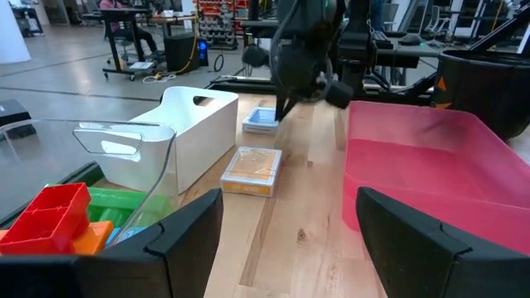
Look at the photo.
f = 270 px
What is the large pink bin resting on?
The wooden tabletop
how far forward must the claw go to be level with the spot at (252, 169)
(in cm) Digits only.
22.8
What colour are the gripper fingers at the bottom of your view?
The gripper fingers are black.
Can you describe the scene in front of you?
You are looking across a work table holding several open bins, with two small flat boxes lying between them. Some colourful items sit near a clear container on the left, and a dark, blurry robot arm is on the far side. Behind the table is a workshop-like room with a grey floor, shelving and other equipment.
